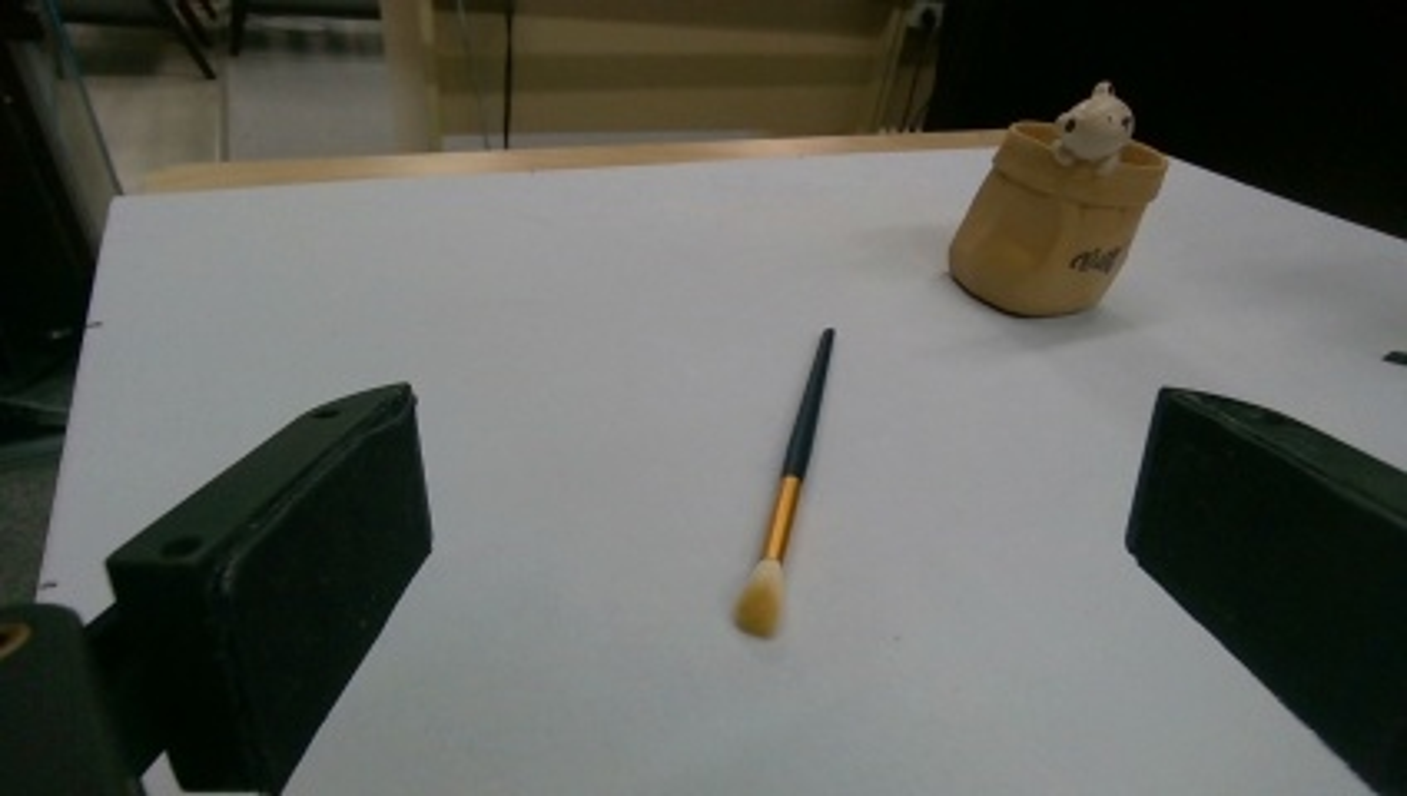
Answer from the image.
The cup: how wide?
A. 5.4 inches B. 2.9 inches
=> B. 2.9 inches
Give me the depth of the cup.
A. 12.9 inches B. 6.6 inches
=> A. 12.9 inches
